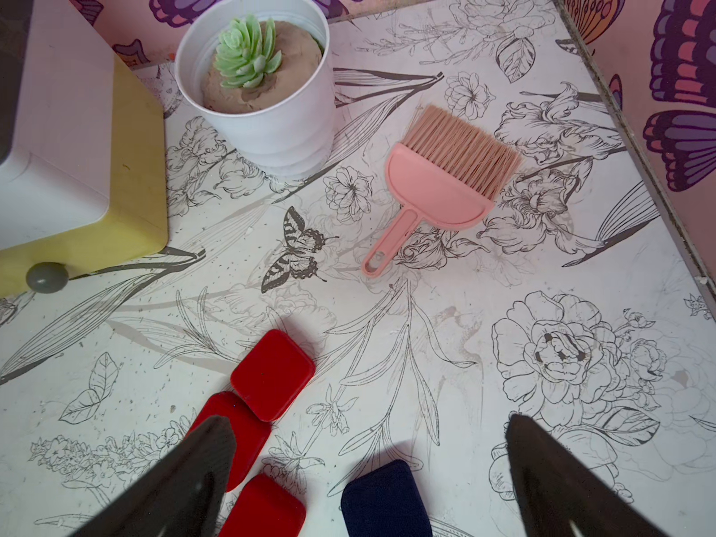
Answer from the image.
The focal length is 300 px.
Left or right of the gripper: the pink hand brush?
right

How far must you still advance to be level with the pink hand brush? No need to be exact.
0.26m

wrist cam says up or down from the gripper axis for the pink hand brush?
up

